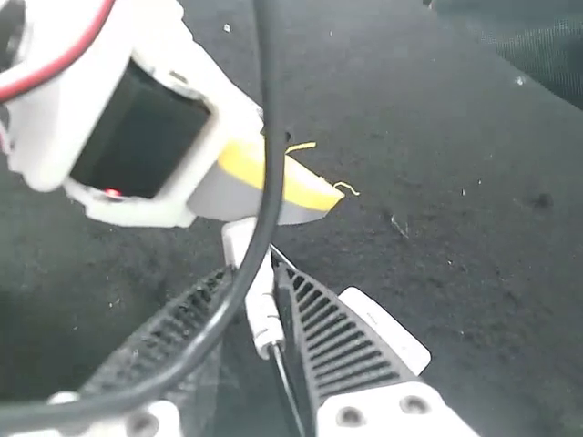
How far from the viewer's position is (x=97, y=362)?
183 millimetres

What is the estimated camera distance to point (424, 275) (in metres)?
0.242

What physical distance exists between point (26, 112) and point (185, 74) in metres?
0.034

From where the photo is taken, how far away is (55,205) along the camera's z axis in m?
0.230

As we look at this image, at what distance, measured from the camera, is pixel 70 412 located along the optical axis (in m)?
0.071

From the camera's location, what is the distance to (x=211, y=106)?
100 mm

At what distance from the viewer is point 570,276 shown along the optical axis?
260 millimetres

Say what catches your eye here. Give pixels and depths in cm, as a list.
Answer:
- plug (260, 309): 12.1 cm

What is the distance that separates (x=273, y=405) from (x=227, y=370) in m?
0.026

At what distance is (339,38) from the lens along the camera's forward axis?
1.279ft

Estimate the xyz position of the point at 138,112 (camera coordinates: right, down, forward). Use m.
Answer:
(-0.032, -0.022, 0.090)

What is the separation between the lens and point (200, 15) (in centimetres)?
36.9

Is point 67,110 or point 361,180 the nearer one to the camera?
point 67,110

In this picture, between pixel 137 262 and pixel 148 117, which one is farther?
pixel 137 262

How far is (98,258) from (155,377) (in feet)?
0.499

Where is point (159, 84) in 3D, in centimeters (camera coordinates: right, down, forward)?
(-2.8, -2.8, 9.0)

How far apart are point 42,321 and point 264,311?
0.128 metres

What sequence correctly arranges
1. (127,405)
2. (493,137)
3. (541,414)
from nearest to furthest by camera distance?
(127,405), (541,414), (493,137)
